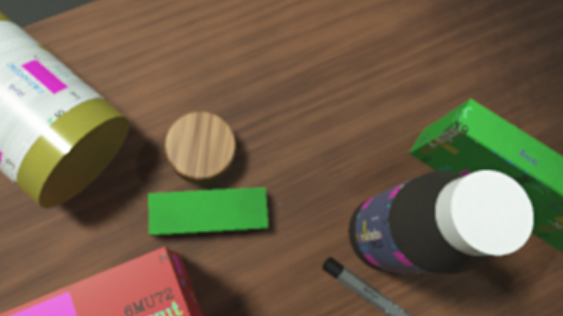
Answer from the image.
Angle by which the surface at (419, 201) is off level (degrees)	68
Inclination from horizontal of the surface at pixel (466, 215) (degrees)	0
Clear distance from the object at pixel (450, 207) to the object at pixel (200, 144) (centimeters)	7.6
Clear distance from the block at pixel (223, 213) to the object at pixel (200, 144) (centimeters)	0.5
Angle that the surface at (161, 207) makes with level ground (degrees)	0
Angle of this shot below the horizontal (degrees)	75
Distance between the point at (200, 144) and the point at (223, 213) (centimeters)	4.0
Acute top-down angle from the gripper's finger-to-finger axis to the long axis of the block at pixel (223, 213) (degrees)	3
